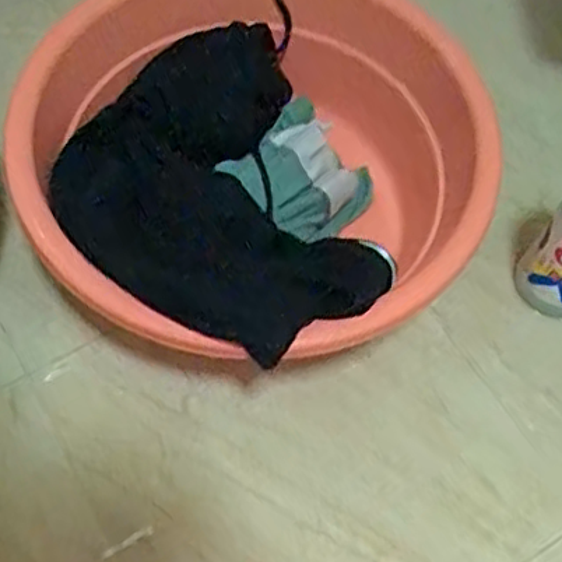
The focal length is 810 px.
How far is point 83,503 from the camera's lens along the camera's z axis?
56.6 cm

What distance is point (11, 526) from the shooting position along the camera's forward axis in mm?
556

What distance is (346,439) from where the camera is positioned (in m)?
0.59

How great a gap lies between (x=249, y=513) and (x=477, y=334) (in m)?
0.22

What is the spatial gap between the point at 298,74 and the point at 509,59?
0.24m

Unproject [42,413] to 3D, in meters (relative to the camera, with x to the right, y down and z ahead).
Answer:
(-0.172, 0.095, 0.580)

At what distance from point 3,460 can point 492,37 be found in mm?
618

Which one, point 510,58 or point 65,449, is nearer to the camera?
point 65,449

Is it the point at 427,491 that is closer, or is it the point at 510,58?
the point at 427,491

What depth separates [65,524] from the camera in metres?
0.56

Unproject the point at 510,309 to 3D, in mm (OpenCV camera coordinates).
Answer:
(182, 23, 646)

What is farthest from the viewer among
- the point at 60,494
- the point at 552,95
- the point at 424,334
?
the point at 552,95

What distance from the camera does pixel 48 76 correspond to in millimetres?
586

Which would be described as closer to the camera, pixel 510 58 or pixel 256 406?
pixel 256 406

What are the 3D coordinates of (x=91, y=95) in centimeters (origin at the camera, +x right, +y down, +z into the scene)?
(-14.7, -14.4, 61.7)

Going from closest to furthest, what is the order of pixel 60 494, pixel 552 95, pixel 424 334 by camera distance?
pixel 60 494
pixel 424 334
pixel 552 95

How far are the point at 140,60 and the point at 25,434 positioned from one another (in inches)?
11.79

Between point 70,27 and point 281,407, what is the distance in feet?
1.06

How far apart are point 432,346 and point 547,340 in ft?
0.30

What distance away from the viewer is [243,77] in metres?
0.65

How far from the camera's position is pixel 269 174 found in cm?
60.6

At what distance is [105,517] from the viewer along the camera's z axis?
56.6cm

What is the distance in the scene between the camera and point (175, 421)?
23.15 inches
